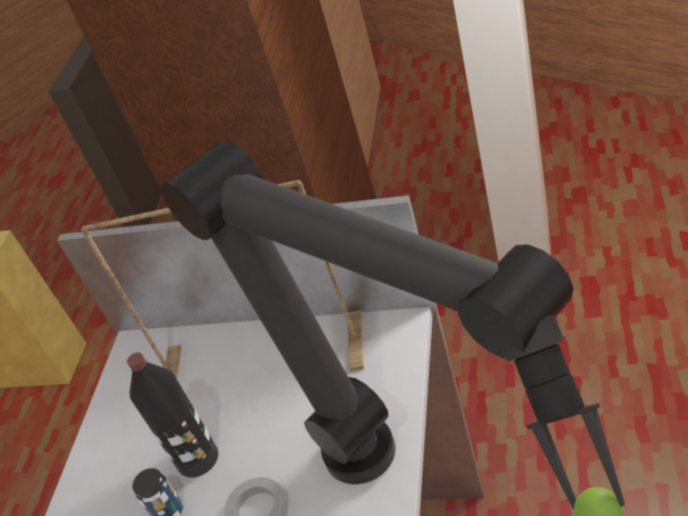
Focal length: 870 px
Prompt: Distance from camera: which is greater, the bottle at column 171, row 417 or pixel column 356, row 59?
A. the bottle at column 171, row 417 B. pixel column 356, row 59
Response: B

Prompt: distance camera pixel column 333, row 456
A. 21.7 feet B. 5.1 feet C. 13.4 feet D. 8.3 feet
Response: B

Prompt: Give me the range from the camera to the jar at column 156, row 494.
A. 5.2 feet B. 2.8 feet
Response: A

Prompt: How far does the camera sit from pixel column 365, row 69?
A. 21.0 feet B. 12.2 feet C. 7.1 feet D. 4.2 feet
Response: B

